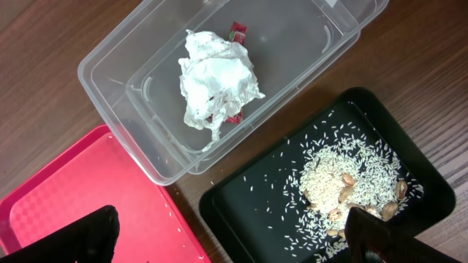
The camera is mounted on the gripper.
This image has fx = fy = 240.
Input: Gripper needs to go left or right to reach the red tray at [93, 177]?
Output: left
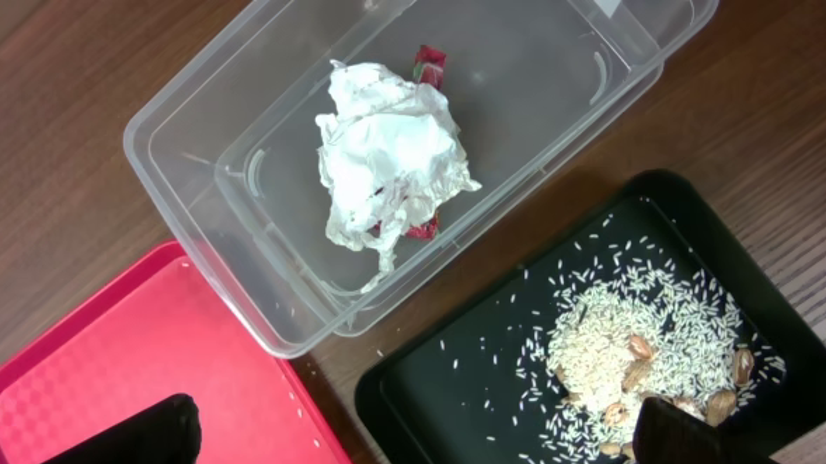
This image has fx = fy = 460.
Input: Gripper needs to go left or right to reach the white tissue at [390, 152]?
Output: left
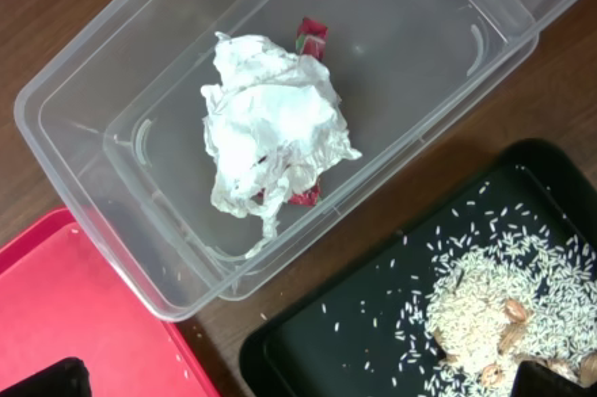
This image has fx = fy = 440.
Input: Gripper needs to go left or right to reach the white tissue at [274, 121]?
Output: left
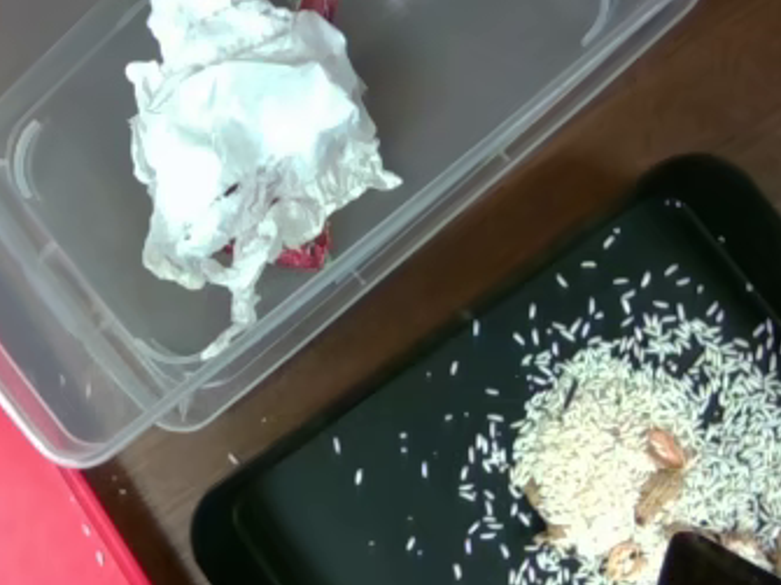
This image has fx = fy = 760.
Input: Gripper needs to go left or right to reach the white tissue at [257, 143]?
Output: left
